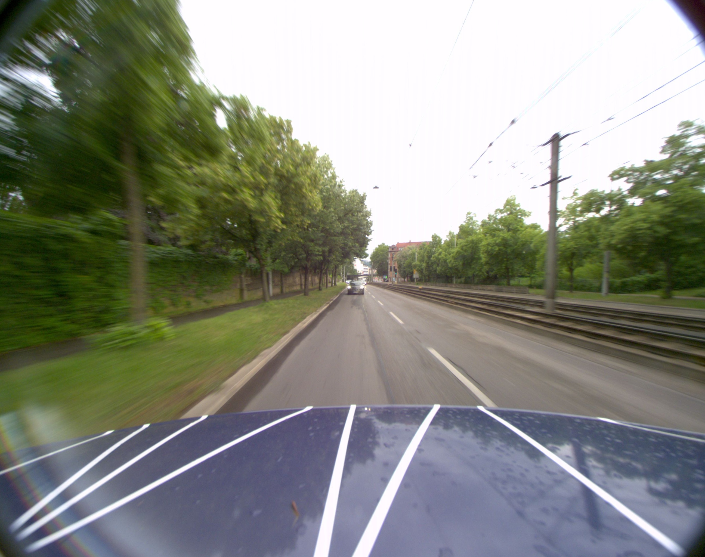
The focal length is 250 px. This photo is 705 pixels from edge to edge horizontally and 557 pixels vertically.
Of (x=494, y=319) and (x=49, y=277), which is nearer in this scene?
(x=49, y=277)

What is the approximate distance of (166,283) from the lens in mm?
9652

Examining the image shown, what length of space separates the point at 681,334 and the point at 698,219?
15050mm

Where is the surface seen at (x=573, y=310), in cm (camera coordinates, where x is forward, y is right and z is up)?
(1214, 1077, -144)

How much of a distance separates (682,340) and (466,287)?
37.3 m

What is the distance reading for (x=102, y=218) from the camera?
7087mm

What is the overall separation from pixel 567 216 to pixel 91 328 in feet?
105

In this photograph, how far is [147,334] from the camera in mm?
5001

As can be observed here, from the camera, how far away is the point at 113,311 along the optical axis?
6.94 m

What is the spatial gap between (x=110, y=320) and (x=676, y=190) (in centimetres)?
2800

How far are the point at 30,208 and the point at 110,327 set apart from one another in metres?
3.39

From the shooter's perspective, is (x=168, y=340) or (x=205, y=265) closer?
(x=168, y=340)

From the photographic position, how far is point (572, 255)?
2363 centimetres

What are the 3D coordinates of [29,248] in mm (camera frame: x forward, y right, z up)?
(5475, -7174, 719)

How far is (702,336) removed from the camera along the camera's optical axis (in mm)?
6518

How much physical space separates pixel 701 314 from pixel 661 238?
528 cm

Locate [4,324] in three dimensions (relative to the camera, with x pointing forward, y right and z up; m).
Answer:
(5.00, -7.06, -0.87)

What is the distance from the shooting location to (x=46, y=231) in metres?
5.41

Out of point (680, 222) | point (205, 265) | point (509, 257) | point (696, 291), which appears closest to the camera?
point (205, 265)

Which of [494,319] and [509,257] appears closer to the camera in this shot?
[494,319]

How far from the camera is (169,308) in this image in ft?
32.6

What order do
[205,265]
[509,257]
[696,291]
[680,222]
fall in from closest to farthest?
[205,265] → [680,222] → [696,291] → [509,257]

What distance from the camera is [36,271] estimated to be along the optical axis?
18.7ft
